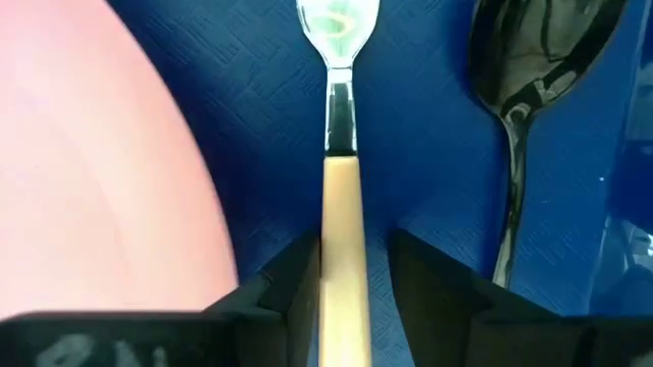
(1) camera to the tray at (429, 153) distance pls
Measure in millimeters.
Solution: Around 98 mm.
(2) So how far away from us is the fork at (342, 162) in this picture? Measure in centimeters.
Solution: Around 9.1 cm.
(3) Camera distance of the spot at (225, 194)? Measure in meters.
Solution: About 0.101 m from the camera.
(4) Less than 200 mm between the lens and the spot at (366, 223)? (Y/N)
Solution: Y
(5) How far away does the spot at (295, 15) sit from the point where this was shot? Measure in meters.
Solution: Looks like 0.088 m.
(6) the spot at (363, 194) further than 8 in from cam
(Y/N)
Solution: N
